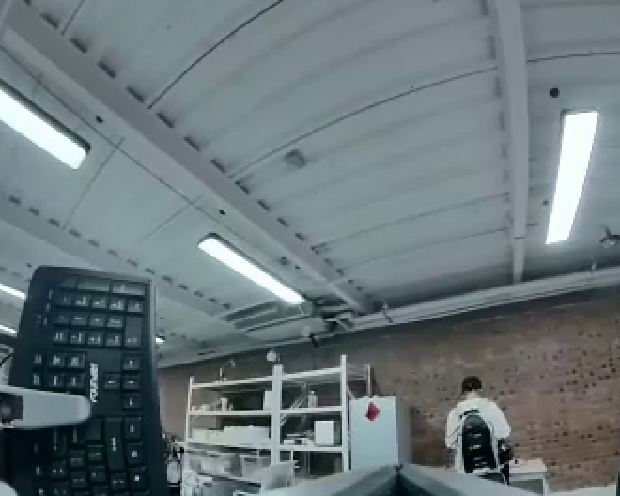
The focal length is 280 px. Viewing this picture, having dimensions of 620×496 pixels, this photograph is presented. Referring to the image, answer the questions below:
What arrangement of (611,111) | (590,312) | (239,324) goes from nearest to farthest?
(611,111), (590,312), (239,324)

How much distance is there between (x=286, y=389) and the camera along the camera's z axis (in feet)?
12.309

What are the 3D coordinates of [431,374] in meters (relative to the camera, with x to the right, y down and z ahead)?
(1.344, 1.428, 2.801)

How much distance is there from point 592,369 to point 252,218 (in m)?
3.558

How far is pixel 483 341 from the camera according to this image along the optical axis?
2629 mm

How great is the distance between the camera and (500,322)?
262.0cm

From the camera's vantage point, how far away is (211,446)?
3.583 meters

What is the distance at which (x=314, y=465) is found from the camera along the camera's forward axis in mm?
2961

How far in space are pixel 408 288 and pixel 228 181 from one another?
2315 millimetres

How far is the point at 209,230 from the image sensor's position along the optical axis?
280.0 cm

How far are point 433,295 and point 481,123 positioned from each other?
7.987 feet

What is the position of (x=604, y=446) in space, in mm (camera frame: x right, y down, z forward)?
(2706, 1754, 1265)

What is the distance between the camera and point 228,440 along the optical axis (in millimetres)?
3349

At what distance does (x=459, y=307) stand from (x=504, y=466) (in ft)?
5.854

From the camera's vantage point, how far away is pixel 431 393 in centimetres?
268.6

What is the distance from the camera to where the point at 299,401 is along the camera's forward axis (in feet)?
11.227

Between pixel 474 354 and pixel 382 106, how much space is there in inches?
103.15

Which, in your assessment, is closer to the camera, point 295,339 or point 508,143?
point 508,143

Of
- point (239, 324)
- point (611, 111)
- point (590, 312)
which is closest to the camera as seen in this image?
point (611, 111)

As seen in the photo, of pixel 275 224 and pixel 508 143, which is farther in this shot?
pixel 275 224

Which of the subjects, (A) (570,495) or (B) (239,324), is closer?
(A) (570,495)

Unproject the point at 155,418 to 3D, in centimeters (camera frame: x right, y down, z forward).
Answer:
(-17.9, 16.7, 27.1)

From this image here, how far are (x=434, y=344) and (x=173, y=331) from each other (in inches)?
172.49
